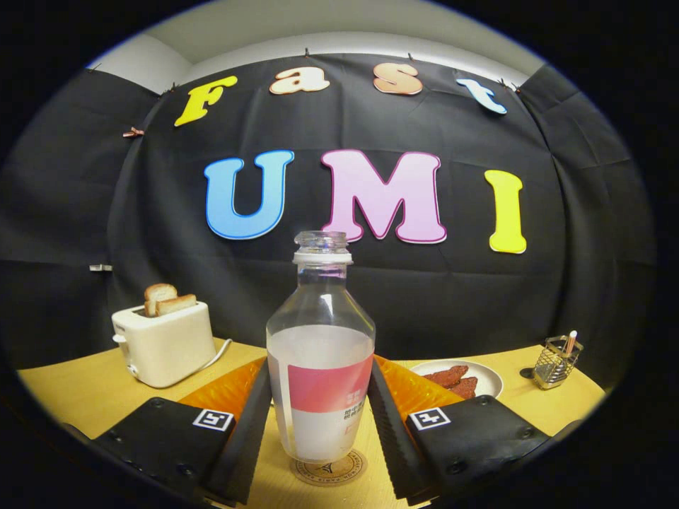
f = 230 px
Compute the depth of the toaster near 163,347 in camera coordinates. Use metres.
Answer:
It's about 0.290 m away.
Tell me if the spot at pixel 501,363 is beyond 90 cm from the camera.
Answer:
No.
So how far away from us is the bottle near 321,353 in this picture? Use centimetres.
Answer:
That's 9.8 cm.
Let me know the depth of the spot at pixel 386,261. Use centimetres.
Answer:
It's 62.1 cm away.
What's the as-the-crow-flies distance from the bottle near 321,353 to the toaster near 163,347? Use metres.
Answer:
About 0.381 m.
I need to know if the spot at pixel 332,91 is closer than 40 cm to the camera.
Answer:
No.
